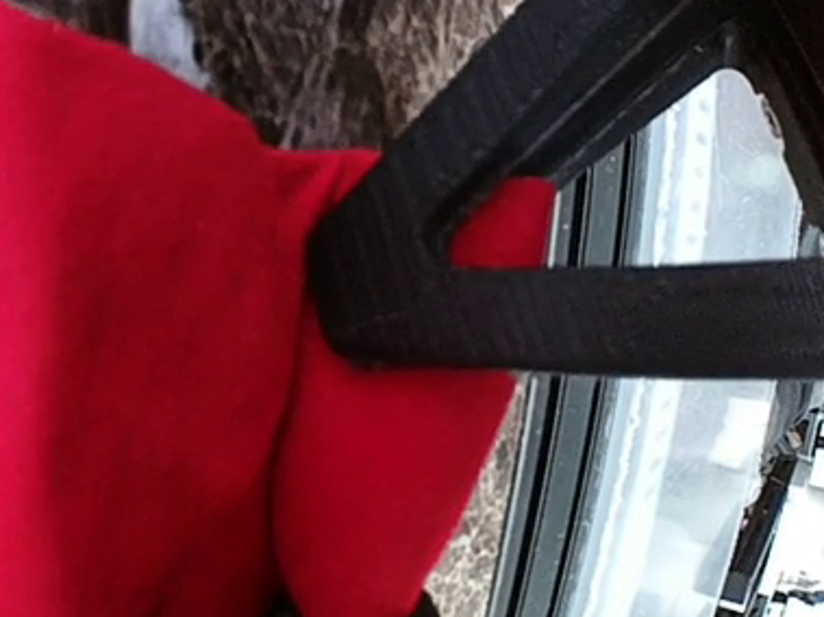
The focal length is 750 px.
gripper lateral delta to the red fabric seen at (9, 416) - Left: 0.028 metres.
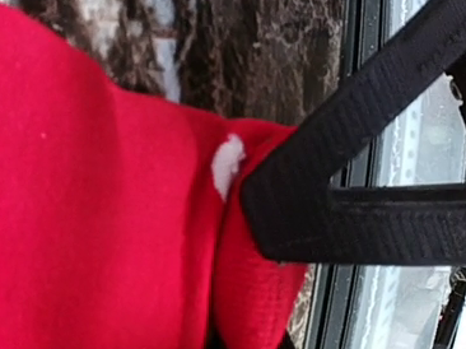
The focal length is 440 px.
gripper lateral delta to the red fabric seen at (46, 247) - Left: 0.026 metres.
